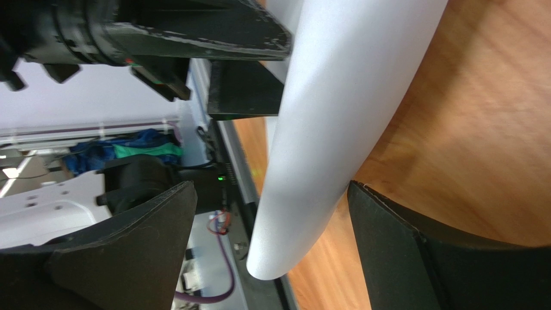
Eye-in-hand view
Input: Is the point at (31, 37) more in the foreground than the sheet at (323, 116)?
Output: No
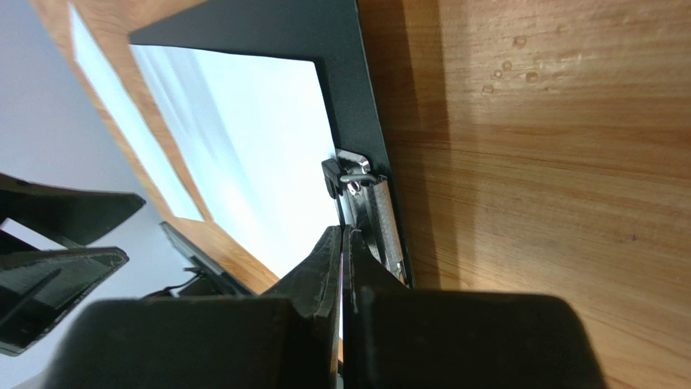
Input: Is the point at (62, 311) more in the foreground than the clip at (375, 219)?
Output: No
